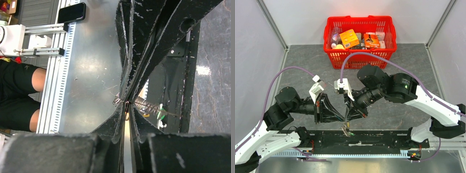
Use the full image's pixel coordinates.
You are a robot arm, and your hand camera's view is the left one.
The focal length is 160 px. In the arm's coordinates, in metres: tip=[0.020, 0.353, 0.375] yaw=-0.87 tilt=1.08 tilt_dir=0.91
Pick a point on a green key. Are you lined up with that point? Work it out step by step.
Green key: pixel (161, 113)
Going straight down, the gripper lands at: (170, 109)
Offset right in the image: about -0.026 m
Offset up in the image: about -0.011 m
Image right, in the arm's axes = (cos(yaw), sin(yaw)) = (cos(-0.87), sin(-0.87)) = (0.645, -0.764)
Image up, in the arm's axes = (-sin(yaw), cos(yaw)) = (0.764, 0.645)
Move = offset right * image right + offset up * image up = -0.026 * (0.645, -0.764) + (-0.011) * (0.764, 0.645) = (-0.025, 0.013) m
New position = tip + move = (0.020, 0.353) + (-0.025, 0.013) = (-0.005, 0.366) m
Distance to move = sqrt((-0.025)^2 + 0.013^2) = 0.028 m
Lined up (within 0.02 m)? 0.028 >= 0.02, so no
